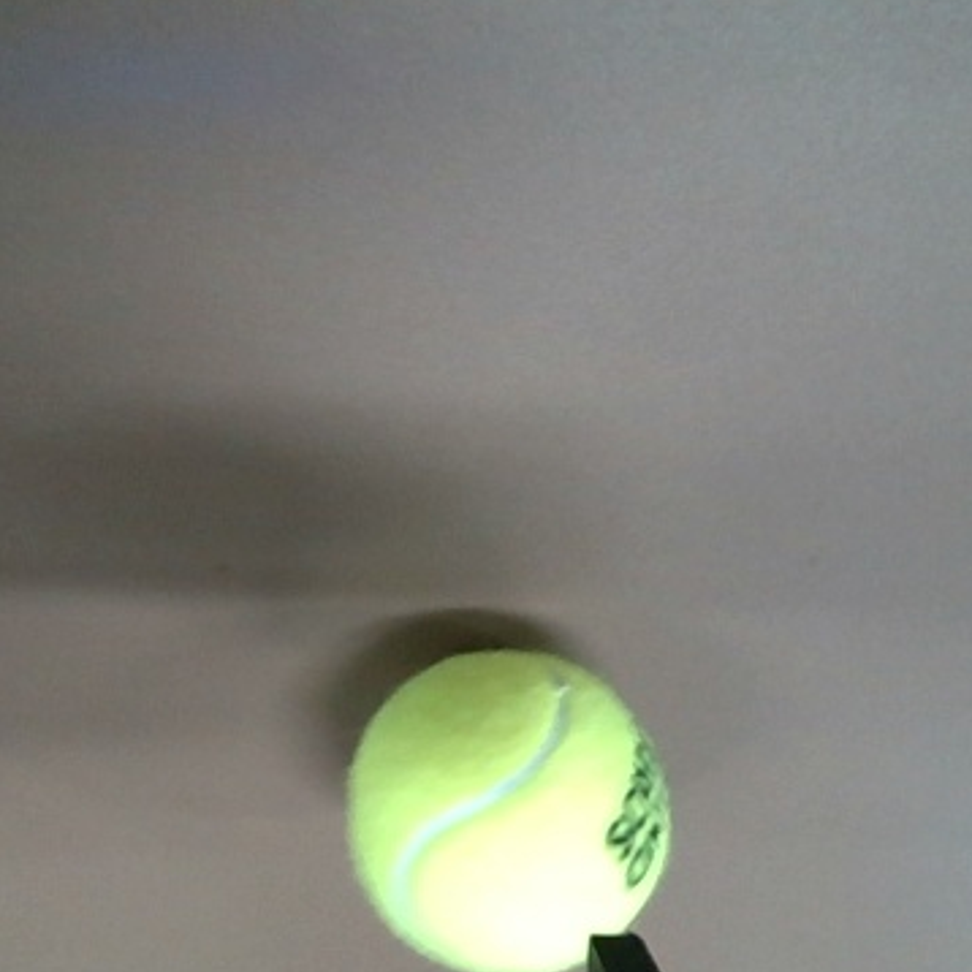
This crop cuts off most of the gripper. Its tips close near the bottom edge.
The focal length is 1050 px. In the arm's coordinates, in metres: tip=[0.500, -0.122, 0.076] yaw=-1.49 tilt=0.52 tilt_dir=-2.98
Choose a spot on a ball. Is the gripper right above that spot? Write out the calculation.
Ball: pixel (503, 813)
Spot straight below the gripper: (276, 627)
Error right in the picture ≈ 0.043 m
Error up in the picture ≈ -0.007 m
Picture right, in the arm's axes = (cos(yaw), sin(yaw)) = (cos(-1.49), sin(-1.49)) = (0.081, -0.997)
Picture up, in the arm's axes = (-sin(yaw), cos(yaw)) = (0.997, 0.081)
Move = error right × picture right + error up × picture up = 0.043 × (0.081, -0.997) + (-0.007) × (0.997, 0.081) = (-0.003, -0.043) m
New position = tip + move = (0.500, -0.122) + (-0.003, -0.043) = (0.497, -0.165) m
Distance to move = √((-0.003)² + (-0.043)²) = 0.043 m
Lined up (within 0.02 m)? 0.043 ≥ 0.02, so no
